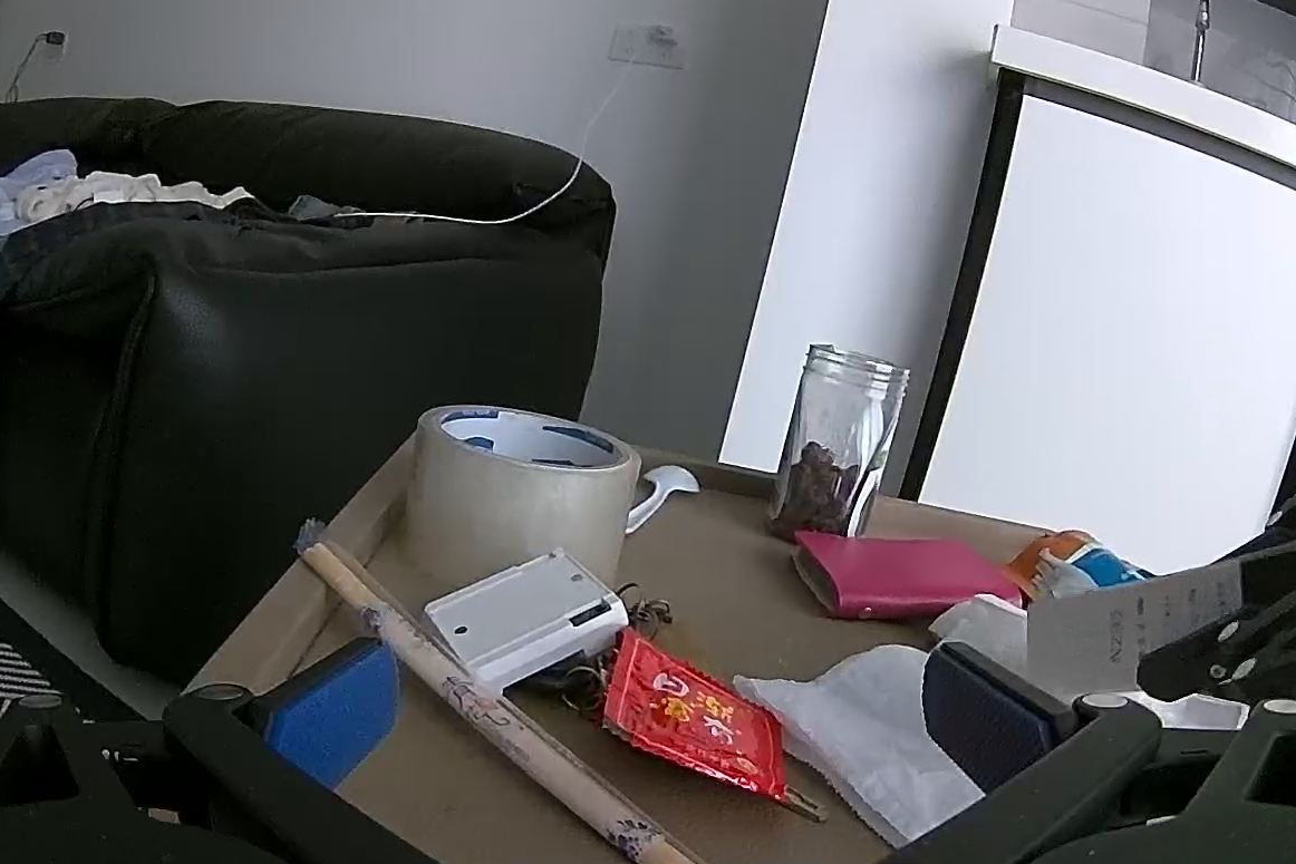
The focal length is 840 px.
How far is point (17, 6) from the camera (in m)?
2.35
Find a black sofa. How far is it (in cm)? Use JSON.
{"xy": [248, 323], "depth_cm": 71.4}
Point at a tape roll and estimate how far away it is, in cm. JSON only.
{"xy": [521, 496], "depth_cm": 29.6}
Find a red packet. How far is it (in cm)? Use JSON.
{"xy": [694, 714], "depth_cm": 23.0}
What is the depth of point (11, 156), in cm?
149.5
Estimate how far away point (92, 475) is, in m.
0.70
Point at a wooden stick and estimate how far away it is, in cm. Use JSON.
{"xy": [493, 708], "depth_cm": 21.5}
